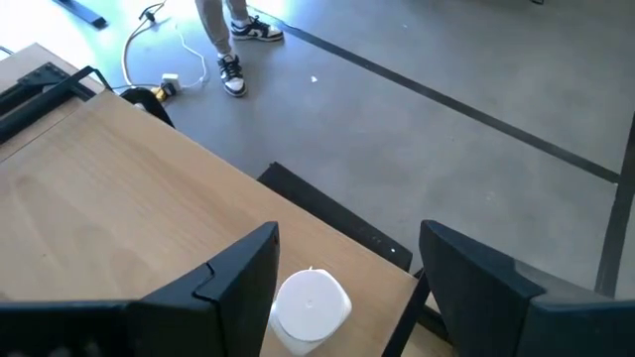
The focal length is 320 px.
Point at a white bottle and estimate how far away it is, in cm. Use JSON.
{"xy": [312, 306], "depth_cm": 18.1}
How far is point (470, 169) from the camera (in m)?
1.480
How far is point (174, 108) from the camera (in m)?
1.564
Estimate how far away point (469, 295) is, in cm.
7.7
